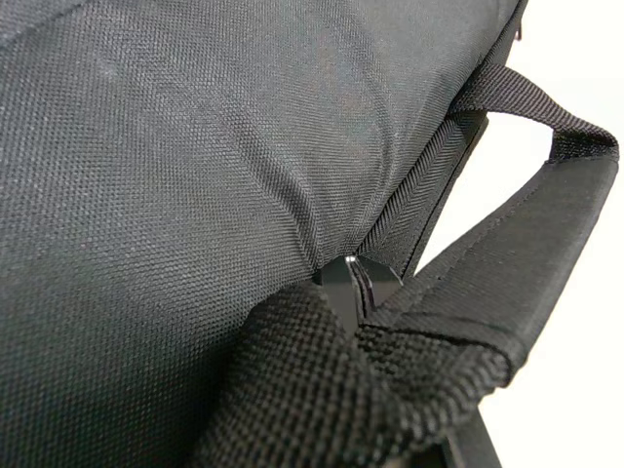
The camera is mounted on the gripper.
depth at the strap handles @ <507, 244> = 0.078 m
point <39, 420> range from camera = 0.065 m
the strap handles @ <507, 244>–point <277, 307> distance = 0.049 m
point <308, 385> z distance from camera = 0.064 m
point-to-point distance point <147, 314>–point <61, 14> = 0.061 m
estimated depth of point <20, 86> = 0.068 m
